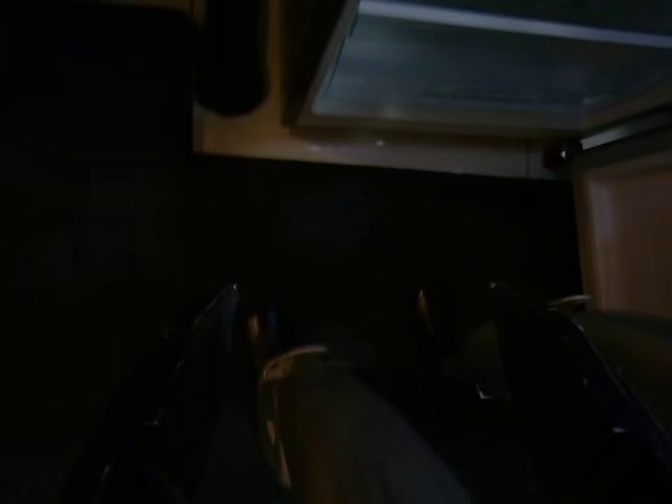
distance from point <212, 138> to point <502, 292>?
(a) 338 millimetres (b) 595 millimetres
b
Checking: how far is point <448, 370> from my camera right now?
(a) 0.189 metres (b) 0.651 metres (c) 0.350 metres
b
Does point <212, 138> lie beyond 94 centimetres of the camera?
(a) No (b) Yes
a
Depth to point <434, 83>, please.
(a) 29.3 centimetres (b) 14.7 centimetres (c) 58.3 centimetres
c
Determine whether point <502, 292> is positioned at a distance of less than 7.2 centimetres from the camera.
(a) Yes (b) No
b
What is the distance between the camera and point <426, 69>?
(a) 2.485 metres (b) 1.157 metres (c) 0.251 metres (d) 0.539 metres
d
